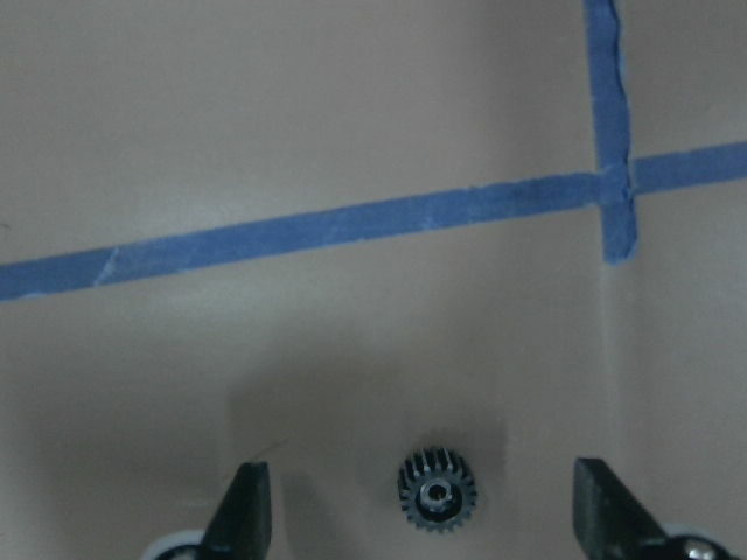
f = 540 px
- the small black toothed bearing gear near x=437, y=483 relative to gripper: right by 0.5 cm, down by 0.0 cm, back by 0.5 cm
